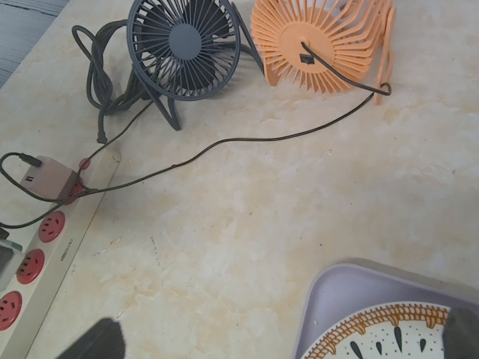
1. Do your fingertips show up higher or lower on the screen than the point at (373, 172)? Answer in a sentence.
The fingertips are lower in the photo.
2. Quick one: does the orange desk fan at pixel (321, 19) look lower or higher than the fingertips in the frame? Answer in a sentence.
In the frame, the orange desk fan at pixel (321, 19) appears higher than the fingertips.
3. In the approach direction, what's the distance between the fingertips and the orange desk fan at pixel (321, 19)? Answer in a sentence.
Ignoring sideways offset, the orange desk fan at pixel (321, 19) is ahead of the fingertips along the tool axis by 25.7 cm.
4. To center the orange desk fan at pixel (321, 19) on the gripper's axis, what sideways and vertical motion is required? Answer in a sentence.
The horizontal and vertical correction to target the orange desk fan at pixel (321, 19) is 5.0 cm to the right and 6.4 cm up.
